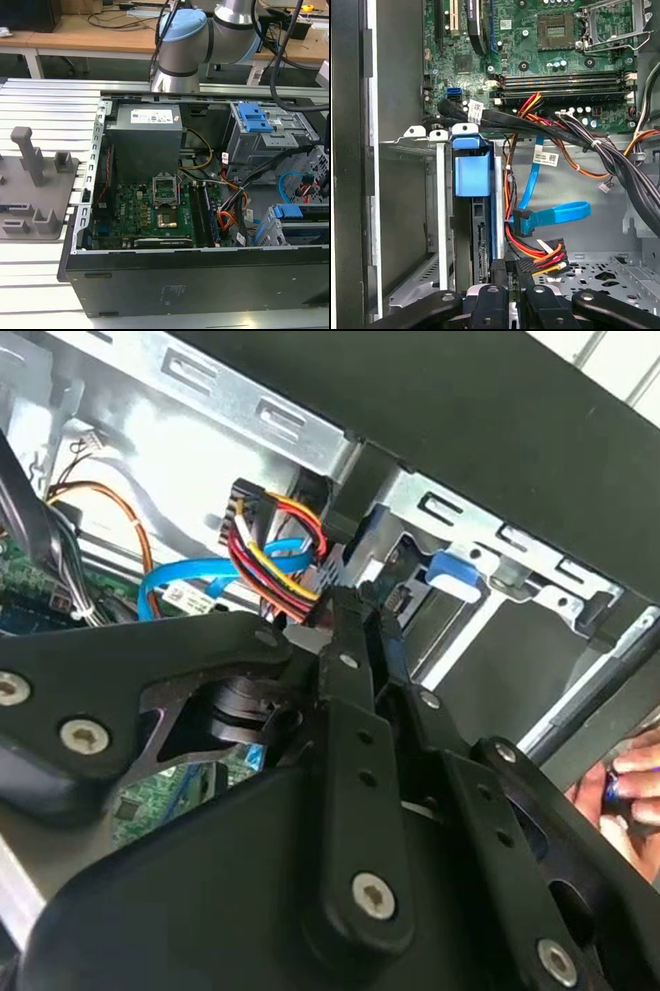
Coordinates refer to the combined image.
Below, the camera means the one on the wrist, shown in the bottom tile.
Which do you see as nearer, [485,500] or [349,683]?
[349,683]

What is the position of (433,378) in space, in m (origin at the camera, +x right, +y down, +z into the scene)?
(0.023, -0.064, 0.122)

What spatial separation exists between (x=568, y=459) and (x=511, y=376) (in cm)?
2.6

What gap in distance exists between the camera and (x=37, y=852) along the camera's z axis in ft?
0.204

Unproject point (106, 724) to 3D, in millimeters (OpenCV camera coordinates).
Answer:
(-30, 8, 72)

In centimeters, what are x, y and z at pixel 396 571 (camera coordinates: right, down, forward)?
(2.1, -2.9, 17.7)

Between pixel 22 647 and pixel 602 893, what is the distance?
9.9 centimetres

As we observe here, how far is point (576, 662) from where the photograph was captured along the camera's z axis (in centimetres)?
18.9

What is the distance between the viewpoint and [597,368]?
0.287 metres

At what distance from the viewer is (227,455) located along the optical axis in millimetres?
289

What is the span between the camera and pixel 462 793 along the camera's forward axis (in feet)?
0.294

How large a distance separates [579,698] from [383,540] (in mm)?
85

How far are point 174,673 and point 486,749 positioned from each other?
67 millimetres

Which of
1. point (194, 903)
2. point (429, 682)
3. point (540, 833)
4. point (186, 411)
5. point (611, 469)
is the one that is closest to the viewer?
point (194, 903)

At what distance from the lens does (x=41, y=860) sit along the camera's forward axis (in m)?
0.062

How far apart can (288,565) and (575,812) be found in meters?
0.145

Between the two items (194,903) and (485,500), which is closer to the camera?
(194,903)

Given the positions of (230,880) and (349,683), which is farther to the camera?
(349,683)

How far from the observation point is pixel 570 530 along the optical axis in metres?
0.145

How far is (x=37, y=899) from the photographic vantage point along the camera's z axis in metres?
0.058

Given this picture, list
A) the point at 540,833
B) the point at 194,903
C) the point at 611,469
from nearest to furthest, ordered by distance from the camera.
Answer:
the point at 194,903 → the point at 540,833 → the point at 611,469

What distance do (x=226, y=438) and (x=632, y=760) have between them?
14.54 inches

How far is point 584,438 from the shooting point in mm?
132
